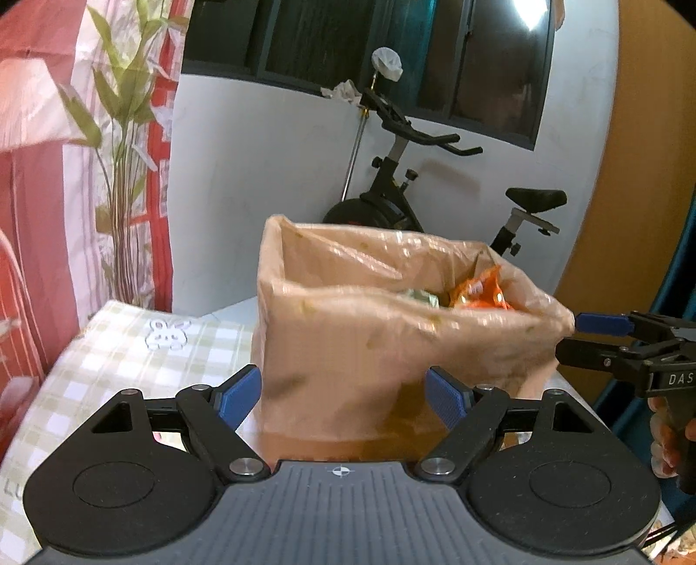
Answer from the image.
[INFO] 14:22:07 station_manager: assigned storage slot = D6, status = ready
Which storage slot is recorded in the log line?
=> Slot D6
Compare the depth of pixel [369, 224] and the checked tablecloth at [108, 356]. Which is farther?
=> pixel [369, 224]
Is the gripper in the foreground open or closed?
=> The gripper is open, with its two jaws held apart.
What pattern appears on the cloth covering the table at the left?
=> The cloth has a pale checked pattern with a white rabbit face printed on it.
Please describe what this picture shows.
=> A black and grey gripper with blue pads faces a large beige, plastic-lined container on a cloth-covered table, with an exercise bike and a dark window behind it and part of a second gripping device held by a hand at the right.
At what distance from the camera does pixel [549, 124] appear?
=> roughly 1.036 metres
